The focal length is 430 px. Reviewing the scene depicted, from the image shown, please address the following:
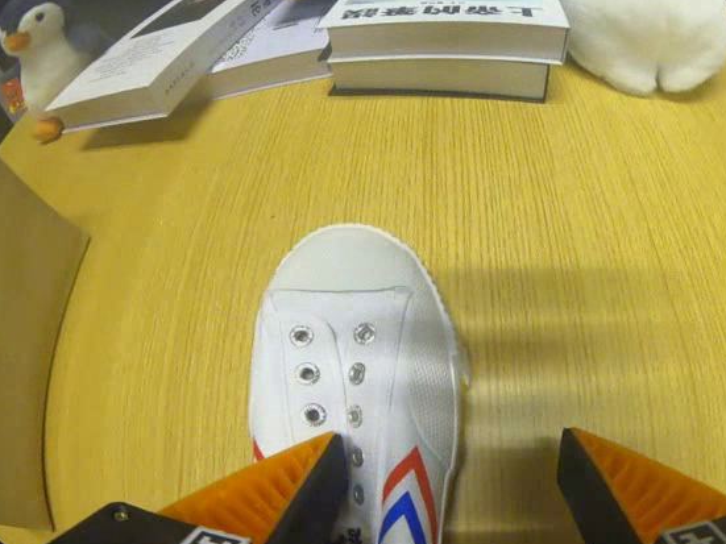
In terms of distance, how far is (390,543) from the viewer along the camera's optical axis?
0.394ft

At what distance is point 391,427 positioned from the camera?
0.462 ft

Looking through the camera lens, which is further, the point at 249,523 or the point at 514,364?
the point at 514,364

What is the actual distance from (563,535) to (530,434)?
0.059m

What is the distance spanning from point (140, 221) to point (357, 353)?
8.99 inches

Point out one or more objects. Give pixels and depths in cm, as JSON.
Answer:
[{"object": "white shoe", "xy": [359, 403], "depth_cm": 14.9}, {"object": "table", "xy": [648, 219], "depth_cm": 20.5}]

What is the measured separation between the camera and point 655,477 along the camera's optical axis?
8.9cm

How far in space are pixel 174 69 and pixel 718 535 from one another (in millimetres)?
419

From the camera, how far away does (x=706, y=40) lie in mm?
192

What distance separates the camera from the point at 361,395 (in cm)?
15.0

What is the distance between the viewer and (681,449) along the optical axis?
143 millimetres

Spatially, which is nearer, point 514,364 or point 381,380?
point 381,380

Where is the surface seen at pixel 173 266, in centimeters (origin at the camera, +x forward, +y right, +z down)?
(26.3, -12.5, -0.4)

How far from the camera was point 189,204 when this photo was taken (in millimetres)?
288

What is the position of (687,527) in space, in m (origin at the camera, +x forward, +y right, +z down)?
(0.057, 0.066, 0.065)

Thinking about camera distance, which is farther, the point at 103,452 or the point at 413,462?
the point at 103,452

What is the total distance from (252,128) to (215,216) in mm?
96

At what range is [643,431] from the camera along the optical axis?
0.502 ft
